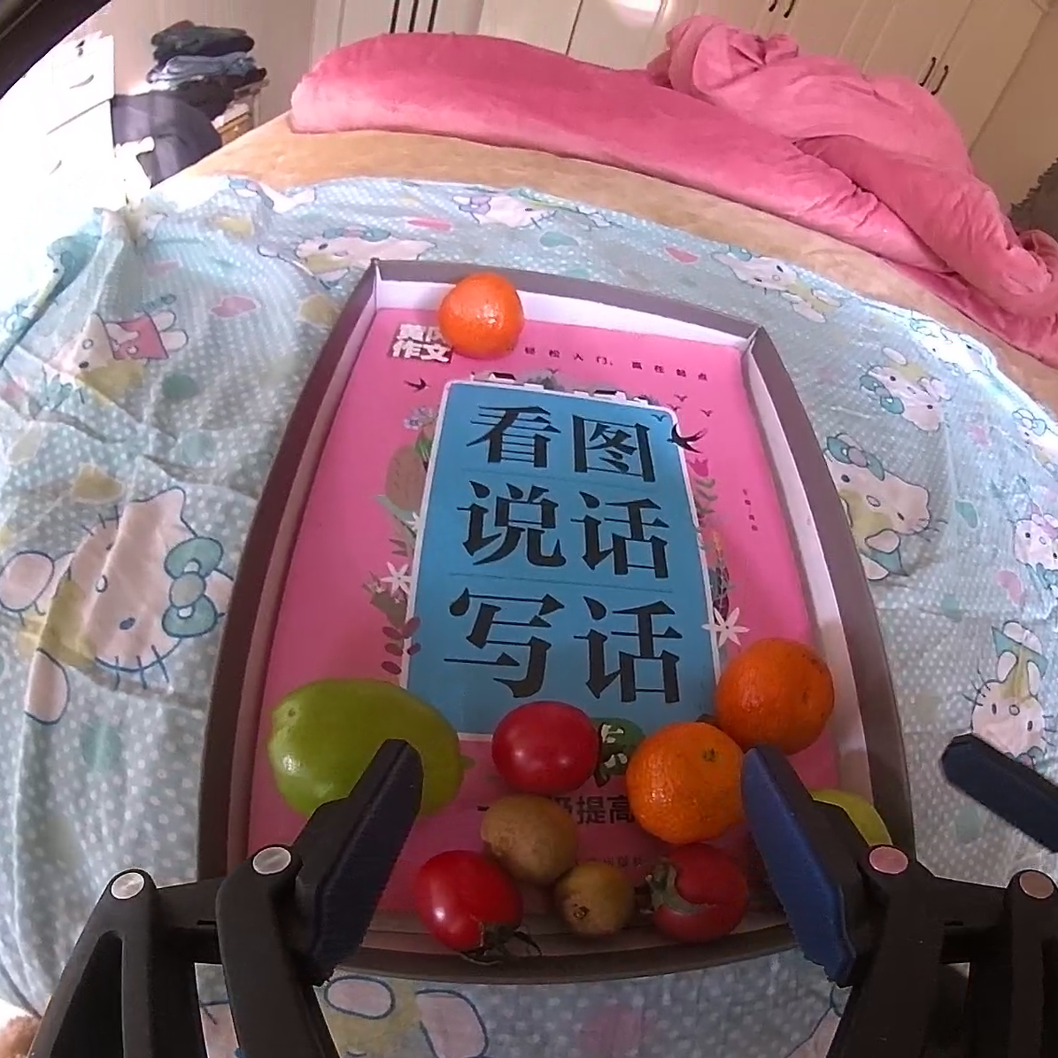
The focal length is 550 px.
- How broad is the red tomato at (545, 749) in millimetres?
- 31 mm.
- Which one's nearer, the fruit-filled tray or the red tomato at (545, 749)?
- The red tomato.
